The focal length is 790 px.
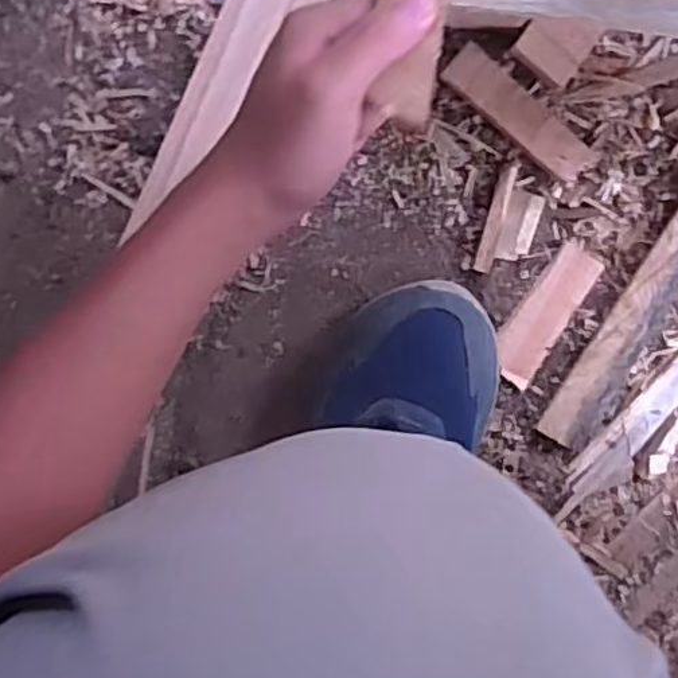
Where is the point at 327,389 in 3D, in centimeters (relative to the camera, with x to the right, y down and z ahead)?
(-0.2, 3.0, 52.8)

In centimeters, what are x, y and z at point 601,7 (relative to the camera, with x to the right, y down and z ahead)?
(13.4, -17.0, 37.1)

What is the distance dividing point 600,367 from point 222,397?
0.834 feet

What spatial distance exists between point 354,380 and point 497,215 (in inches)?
5.50

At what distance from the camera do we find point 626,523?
54.6cm

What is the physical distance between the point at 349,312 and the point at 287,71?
24.3cm

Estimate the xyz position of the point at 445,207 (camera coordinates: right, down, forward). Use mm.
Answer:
(73, -88, 520)

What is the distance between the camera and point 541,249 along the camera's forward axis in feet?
1.699

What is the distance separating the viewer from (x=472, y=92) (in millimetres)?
478

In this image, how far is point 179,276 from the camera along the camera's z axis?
0.343 m

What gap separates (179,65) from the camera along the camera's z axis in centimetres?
53.1

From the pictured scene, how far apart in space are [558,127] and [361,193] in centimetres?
13.8

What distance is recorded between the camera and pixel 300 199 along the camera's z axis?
13.61 inches

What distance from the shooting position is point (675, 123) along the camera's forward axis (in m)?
0.481

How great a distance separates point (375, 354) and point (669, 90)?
261mm

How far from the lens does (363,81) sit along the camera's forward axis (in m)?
0.322

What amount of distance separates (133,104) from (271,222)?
0.232 metres

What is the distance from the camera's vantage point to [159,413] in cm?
58.1
